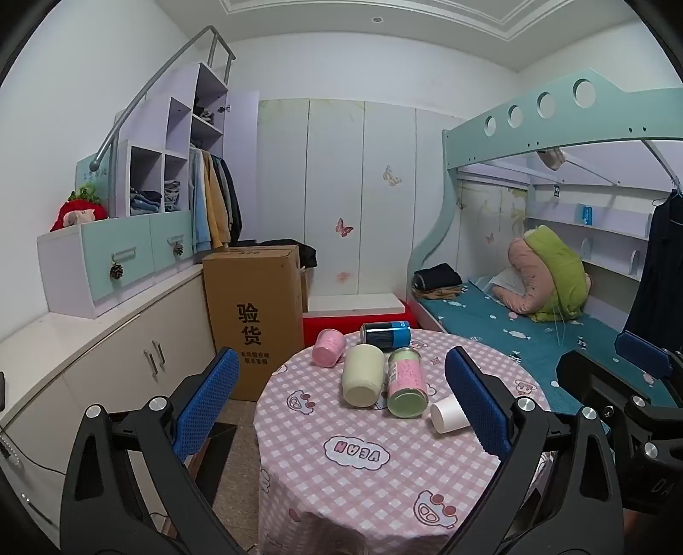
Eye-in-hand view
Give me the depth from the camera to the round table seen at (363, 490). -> I'd say 25.1 centimetres.
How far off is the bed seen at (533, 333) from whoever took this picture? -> About 113.8 centimetres from the camera.
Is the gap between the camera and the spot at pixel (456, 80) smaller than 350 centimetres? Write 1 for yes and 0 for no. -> 1
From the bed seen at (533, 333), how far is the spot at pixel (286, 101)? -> About 218.6 centimetres, straight-line.
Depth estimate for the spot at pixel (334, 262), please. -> Looks like 189.2 centimetres.
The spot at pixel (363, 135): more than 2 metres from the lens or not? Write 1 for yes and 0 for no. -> 0
